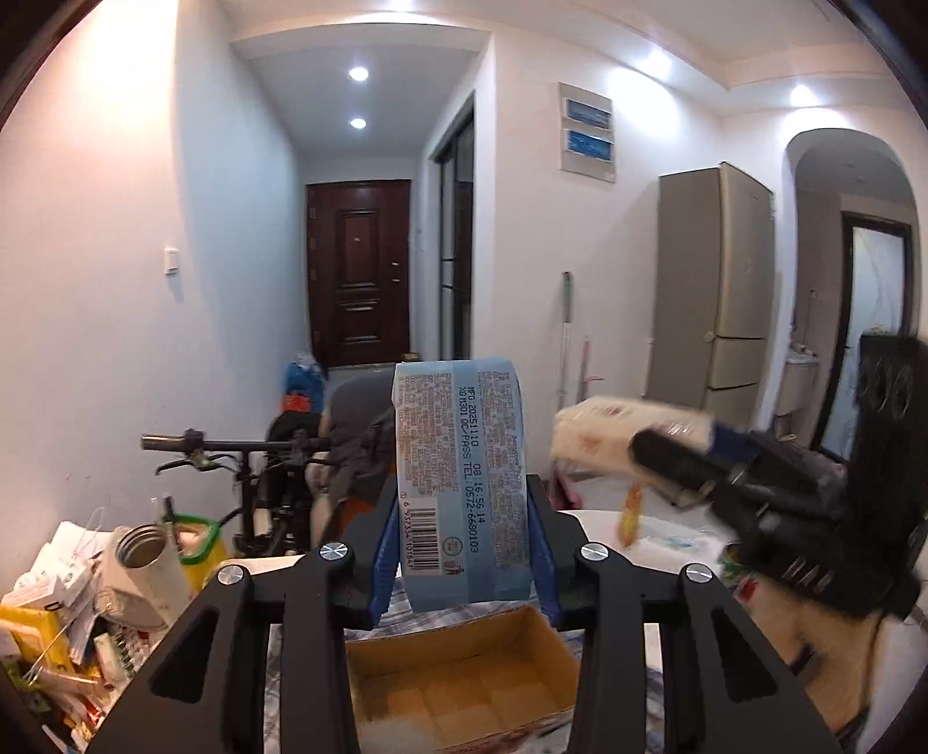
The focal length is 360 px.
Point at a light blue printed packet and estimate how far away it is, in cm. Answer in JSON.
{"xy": [460, 482], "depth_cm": 10.5}
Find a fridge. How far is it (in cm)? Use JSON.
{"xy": [713, 290], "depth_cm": 129.0}
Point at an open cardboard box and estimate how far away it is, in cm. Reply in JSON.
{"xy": [464, 691], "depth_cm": 29.3}
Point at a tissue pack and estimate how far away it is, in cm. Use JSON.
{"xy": [615, 430], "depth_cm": 15.1}
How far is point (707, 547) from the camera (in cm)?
41.8
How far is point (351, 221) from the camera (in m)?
3.546
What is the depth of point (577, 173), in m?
1.376
